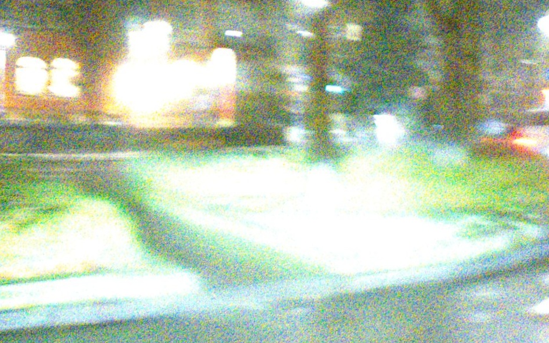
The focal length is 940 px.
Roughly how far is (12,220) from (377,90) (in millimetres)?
62194

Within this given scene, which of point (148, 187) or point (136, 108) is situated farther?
point (136, 108)

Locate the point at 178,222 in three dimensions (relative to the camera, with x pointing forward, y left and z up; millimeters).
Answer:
(12307, 1234, -625)

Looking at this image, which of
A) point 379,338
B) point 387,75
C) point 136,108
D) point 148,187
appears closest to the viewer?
point 379,338

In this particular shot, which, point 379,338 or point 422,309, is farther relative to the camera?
point 422,309

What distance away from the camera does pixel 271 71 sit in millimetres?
67620

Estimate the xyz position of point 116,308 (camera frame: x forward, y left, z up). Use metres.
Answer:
(7.49, 1.23, -1.02)

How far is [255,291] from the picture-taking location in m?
8.16

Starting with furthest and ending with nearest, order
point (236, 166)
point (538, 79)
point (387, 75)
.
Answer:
1. point (387, 75)
2. point (538, 79)
3. point (236, 166)

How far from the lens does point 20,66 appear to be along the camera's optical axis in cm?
6061

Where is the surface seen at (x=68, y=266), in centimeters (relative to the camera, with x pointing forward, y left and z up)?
(776, 166, -73)

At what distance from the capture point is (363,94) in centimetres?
6914

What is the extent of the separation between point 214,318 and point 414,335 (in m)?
1.72

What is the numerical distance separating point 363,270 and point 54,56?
54.1 metres

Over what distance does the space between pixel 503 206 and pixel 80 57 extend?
4972 centimetres

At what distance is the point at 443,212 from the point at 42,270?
6886mm

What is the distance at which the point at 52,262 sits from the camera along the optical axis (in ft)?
25.3

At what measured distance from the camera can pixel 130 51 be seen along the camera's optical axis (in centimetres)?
5967

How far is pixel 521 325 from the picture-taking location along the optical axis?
722cm

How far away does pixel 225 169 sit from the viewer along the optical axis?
47.3 ft

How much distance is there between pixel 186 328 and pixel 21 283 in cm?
133

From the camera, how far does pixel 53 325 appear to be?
720 cm

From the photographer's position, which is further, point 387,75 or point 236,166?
point 387,75
